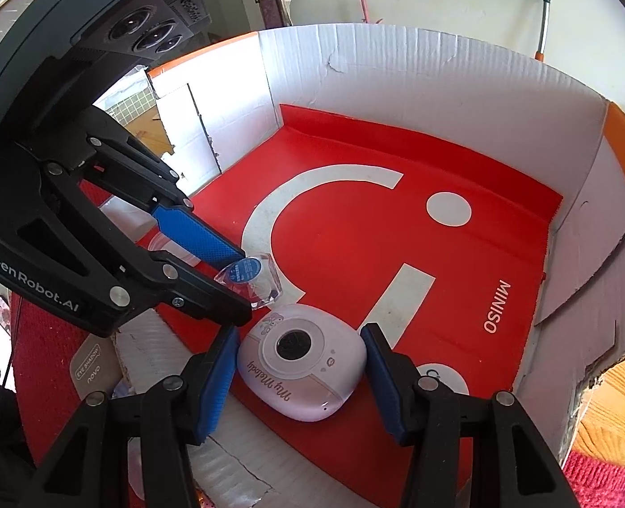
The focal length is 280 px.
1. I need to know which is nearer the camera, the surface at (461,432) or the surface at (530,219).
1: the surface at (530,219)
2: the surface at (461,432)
2
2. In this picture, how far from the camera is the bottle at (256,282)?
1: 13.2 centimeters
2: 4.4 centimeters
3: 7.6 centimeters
1
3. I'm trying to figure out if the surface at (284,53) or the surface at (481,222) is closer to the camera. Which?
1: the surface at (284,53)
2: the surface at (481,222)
2
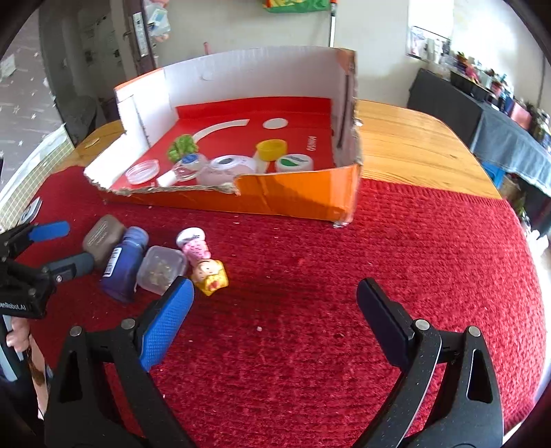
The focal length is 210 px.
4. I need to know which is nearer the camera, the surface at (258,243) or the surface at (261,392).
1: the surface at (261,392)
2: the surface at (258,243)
1
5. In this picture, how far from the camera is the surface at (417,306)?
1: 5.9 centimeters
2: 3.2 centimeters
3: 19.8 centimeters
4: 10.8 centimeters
4
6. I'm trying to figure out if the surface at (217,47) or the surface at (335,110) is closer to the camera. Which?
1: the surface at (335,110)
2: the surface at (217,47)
1
